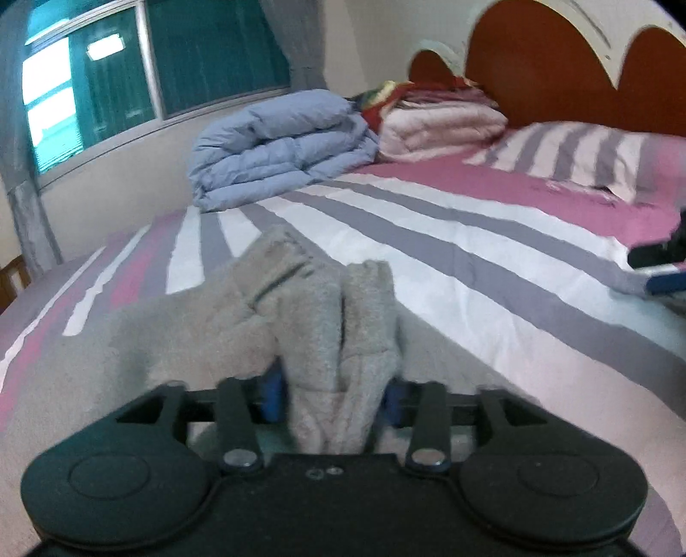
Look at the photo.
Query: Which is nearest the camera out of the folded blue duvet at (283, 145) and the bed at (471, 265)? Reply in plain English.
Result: The bed is in front.
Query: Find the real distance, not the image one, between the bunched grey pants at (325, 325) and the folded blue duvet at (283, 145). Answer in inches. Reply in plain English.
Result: Straight line: 30.5 inches.
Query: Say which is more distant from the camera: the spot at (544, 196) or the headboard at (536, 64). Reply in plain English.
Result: The headboard at (536, 64), it's more distant.
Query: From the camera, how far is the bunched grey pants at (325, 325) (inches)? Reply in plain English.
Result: Roughly 5.4 inches.
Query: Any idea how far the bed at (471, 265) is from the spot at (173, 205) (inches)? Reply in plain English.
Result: Around 63.0 inches, point to point.
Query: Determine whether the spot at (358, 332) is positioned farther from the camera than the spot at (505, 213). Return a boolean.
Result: False
